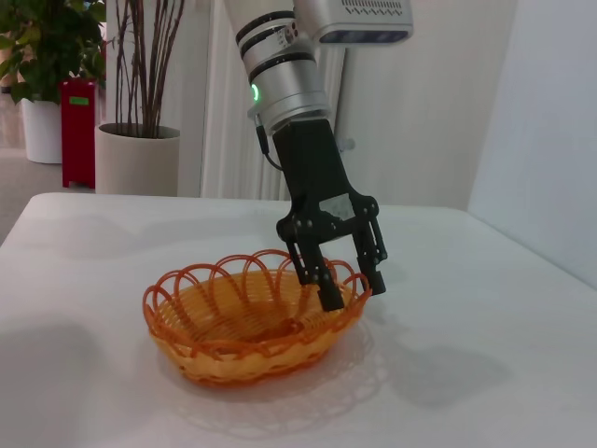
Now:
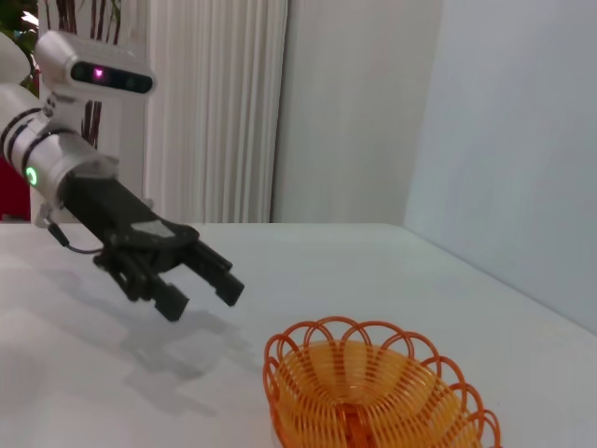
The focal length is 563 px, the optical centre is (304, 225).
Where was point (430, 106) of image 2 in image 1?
[503, 86]
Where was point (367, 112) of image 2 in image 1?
[433, 91]
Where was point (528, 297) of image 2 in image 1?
out of view
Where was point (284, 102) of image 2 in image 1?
[346, 79]
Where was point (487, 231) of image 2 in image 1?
[559, 222]
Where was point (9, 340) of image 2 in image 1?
[69, 310]
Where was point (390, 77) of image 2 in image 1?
[459, 54]
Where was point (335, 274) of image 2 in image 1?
[393, 260]
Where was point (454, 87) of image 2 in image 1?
[531, 66]
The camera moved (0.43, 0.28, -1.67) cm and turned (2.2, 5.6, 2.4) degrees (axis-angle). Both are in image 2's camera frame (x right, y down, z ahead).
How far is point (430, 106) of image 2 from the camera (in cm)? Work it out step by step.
Same point in image 1: (503, 86)
Lens distortion: small
Without the rotation = (503, 86) rotated by (-2.2, -5.6, -2.4) degrees = (436, 106)
Shift in x = 436 - 430 = 6 px, too small to triangulate
Depth by eye: about 83.6 cm
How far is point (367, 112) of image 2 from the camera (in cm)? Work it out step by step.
Same point in image 1: (433, 91)
Lens distortion: small
Without the rotation = (433, 91) rotated by (-2.2, -5.6, -2.4) degrees = (370, 112)
Shift in x = 370 - 367 = 3 px, too small to triangulate
Depth by eye: about 131.0 cm
